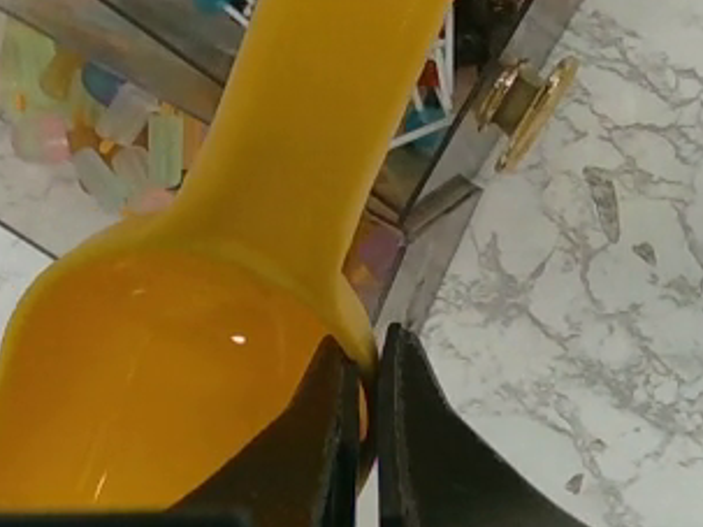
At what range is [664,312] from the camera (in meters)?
0.300

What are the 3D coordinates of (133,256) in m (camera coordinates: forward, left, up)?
(0.128, 0.030, 0.001)

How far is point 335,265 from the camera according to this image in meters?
0.124

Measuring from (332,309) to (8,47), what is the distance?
0.966 feet

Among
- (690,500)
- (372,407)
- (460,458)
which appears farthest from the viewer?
(690,500)

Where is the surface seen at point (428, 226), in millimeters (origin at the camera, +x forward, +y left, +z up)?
(277, -23, 11)

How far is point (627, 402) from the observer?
12.39 inches

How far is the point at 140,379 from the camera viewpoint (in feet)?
0.495

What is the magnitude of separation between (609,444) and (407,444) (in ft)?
0.808

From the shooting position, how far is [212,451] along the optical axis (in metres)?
0.155

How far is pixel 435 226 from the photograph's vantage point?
0.284m

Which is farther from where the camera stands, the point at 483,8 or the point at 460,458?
the point at 483,8

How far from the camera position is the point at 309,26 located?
0.365 feet

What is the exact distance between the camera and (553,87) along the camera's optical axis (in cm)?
24.9

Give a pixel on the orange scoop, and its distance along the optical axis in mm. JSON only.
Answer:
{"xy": [323, 26], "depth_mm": 111}

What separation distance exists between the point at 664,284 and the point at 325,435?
0.226 meters

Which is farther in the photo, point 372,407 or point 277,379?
point 277,379

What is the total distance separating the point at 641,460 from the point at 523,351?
0.183 ft
